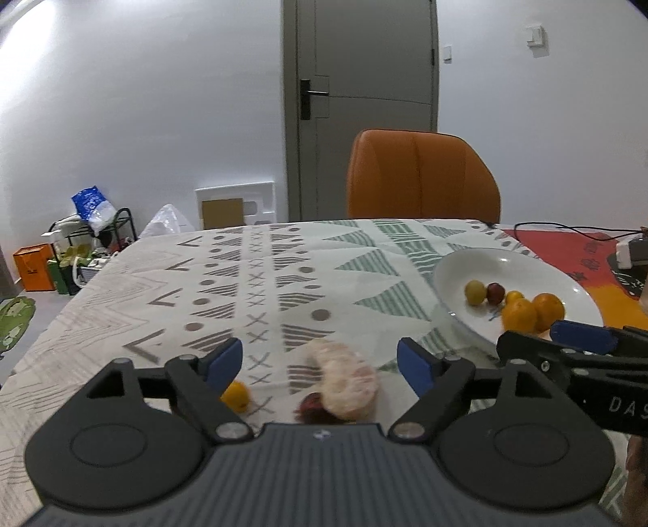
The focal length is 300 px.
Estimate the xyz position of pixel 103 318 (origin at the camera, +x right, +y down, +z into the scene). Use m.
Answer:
(-0.255, 0.056, 0.282)

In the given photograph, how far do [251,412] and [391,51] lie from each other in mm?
1791

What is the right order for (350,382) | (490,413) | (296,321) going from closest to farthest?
(490,413) → (350,382) → (296,321)

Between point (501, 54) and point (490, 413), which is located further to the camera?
point (501, 54)

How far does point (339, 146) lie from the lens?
1571 mm

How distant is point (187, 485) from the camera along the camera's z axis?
0.134 ft

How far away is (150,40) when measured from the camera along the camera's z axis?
1.107 metres

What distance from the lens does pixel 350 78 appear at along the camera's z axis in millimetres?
1389

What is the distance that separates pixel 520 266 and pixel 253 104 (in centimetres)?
152.2

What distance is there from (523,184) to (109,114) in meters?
2.143

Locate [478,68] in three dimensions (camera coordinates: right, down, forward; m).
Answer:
(0.738, -0.949, 1.033)

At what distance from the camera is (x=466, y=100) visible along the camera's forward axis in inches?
47.50

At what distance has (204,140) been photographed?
145.9 cm

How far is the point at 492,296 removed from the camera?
0.290 m

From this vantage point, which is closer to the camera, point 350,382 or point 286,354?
point 350,382

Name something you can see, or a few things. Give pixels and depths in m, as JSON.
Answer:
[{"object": "dark red fruit", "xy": [309, 405], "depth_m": 0.187}, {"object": "orange chair", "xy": [421, 178], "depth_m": 0.779}, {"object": "grey door", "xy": [360, 109], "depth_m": 1.478}, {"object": "small orange fruit", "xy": [237, 395], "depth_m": 0.194}, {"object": "white plate", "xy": [453, 264], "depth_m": 0.324}]

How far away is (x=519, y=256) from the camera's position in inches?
12.99

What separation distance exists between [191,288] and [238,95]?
1431 mm
